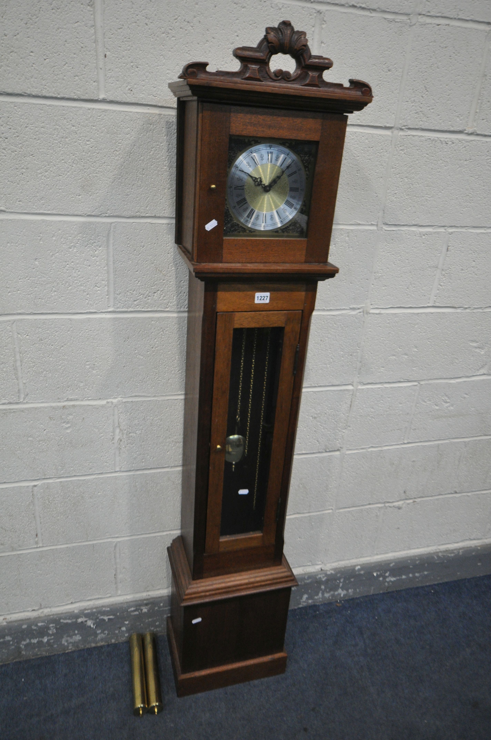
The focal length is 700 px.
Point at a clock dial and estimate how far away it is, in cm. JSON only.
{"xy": [266, 186], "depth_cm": 169.9}
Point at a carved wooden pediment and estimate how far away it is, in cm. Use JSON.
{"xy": [276, 77], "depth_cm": 158.9}
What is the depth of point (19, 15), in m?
1.73
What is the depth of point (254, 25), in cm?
186.9
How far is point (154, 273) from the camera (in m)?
2.04
